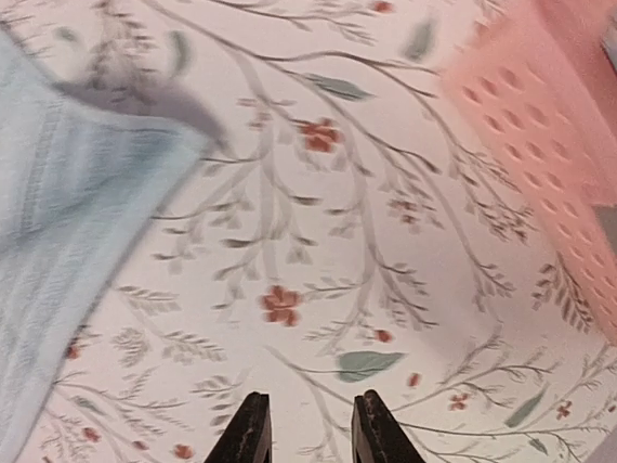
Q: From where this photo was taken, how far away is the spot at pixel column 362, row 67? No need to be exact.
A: 15 cm
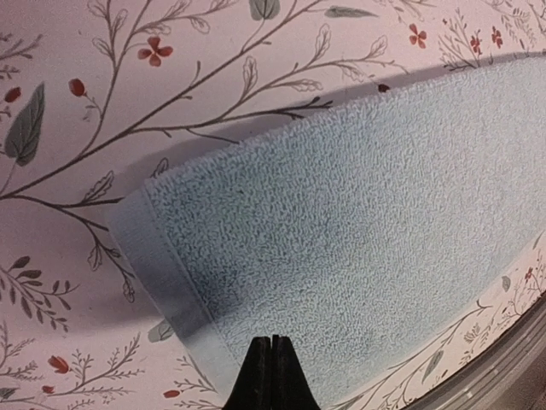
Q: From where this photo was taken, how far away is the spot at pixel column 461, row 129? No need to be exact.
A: 14 cm
